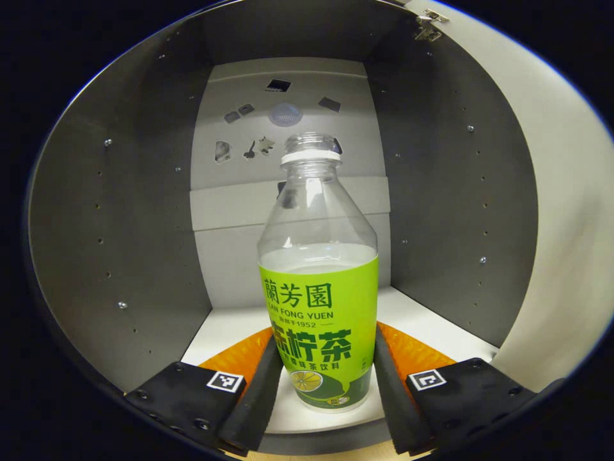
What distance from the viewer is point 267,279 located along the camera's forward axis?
8.7 cm

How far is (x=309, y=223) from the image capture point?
8.8 cm

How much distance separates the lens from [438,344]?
0.529ft

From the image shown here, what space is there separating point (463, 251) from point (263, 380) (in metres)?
0.239

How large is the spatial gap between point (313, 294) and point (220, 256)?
0.980 feet

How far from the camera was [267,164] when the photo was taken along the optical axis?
0.334 metres

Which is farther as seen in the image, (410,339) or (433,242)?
(433,242)

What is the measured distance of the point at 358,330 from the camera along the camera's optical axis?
0.267 feet

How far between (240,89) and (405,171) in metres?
0.384

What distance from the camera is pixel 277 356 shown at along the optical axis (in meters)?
0.100

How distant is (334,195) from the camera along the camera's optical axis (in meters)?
0.095

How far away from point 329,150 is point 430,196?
213 millimetres

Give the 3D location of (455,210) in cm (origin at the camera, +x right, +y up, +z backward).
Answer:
(17.5, 2.8, -19.6)

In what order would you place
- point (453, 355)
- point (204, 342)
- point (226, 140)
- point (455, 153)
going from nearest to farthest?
point (453, 355), point (455, 153), point (204, 342), point (226, 140)

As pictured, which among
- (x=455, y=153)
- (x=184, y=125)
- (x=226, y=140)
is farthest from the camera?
(x=226, y=140)

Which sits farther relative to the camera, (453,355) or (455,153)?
(455,153)

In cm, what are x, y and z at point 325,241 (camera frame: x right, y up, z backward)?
(0.7, -0.5, -8.4)

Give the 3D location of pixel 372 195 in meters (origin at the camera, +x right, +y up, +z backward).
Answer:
(0.117, 0.071, -0.348)

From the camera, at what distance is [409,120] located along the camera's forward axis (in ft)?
0.811

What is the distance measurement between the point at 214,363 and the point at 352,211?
0.116 meters

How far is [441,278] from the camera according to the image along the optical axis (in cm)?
22.5

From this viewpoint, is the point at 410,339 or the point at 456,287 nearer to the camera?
the point at 410,339

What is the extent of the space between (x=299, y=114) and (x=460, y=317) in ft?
1.513
